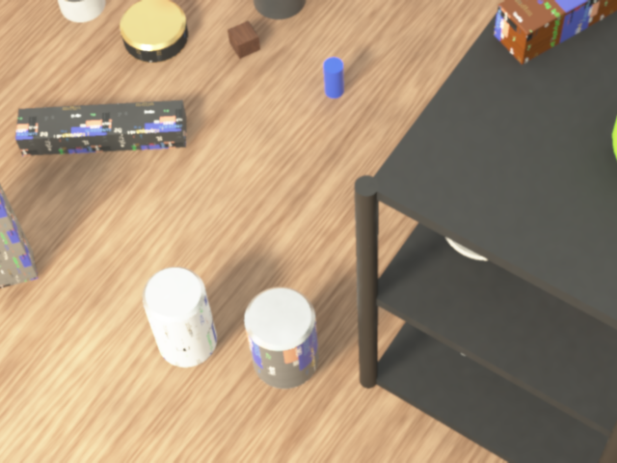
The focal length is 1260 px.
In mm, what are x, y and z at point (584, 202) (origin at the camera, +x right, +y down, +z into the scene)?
(225, -24, 1023)

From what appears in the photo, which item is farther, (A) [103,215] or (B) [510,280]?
(A) [103,215]

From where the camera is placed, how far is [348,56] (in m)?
1.617

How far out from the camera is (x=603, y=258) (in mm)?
997

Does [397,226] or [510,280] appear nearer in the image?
[510,280]

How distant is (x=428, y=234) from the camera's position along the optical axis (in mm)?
1239

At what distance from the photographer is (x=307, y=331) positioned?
130.4cm

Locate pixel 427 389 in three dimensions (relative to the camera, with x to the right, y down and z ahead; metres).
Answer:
(0.130, 0.172, 1.368)

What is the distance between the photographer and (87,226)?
150.7 cm

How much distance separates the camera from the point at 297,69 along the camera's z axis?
1610 mm

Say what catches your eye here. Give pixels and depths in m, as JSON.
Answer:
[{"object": "cylinder", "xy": [334, 77], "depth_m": 1.547}, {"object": "can", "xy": [282, 337], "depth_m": 1.301}, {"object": "cube", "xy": [244, 40], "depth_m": 1.599}]

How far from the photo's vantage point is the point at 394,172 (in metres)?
1.046

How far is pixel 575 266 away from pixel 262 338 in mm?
410

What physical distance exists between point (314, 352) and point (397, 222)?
21.8 centimetres

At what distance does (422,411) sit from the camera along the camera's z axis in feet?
4.489

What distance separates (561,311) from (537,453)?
20.8 centimetres

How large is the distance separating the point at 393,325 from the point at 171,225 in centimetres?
29.5
